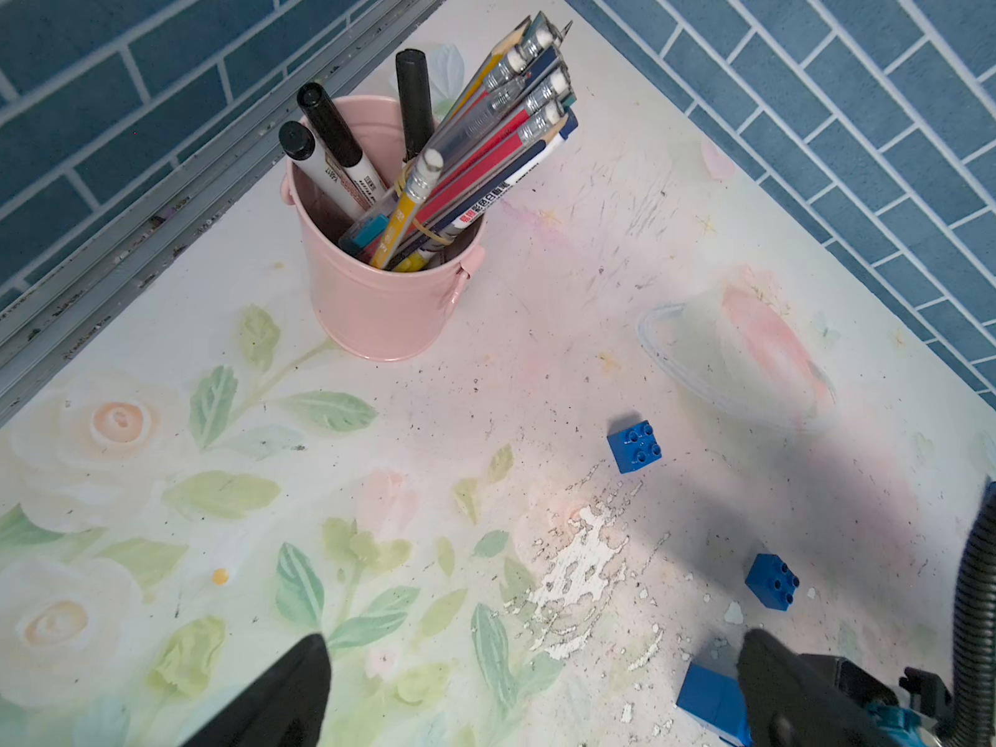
to point at the pen cup how must the gripper move in left right and up down
[mm] No need to be exact.
=> left by 84, then up by 23
Sideways adjustment for the blue lego assembly at x=774, y=582 (mm)? No need to be exact.
=> right by 203
Is the separation between the small blue brick at x=711, y=701 and the tool tip below 500 mm? (yes/no)
=> Yes
What distance along the pointing axis separates the jaws from the pen cup (mm)? No need to be exact.
=> 165
